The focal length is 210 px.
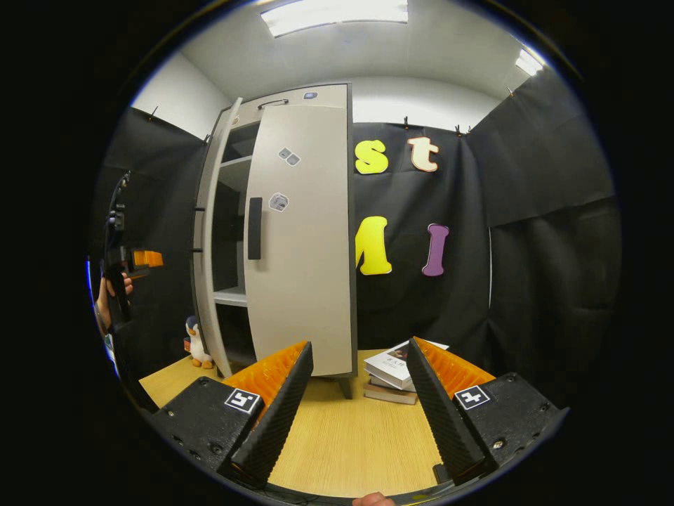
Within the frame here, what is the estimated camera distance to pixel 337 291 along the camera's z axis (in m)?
0.44

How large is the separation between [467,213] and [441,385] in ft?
3.86

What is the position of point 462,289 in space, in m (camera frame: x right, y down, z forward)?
(0.666, 0.208, 0.974)

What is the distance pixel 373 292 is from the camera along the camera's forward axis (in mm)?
1005

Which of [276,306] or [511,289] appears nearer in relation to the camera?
[276,306]

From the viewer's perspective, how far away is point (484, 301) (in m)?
0.94

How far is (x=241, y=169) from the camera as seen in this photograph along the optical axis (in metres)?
0.64

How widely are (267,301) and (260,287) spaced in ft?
0.11

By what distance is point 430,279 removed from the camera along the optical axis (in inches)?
39.47

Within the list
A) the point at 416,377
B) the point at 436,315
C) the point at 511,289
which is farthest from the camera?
the point at 436,315

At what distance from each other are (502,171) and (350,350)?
3.855 ft

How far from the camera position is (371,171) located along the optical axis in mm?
1037

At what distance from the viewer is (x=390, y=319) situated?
1.00 metres

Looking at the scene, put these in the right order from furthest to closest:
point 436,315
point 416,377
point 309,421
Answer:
point 436,315 → point 309,421 → point 416,377

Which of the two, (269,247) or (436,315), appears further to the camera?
(436,315)

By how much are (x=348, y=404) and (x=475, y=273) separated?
3.180 ft

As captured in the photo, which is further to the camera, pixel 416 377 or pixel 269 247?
pixel 269 247

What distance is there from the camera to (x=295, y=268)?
17.08 inches

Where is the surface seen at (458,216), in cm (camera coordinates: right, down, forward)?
(65.6, -24.0, 100.5)

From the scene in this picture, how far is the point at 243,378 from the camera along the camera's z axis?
87 mm

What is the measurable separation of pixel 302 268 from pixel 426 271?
774 mm

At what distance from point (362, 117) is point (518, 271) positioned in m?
1.33

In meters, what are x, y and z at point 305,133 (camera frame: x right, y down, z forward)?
(-0.088, -0.348, 0.448)
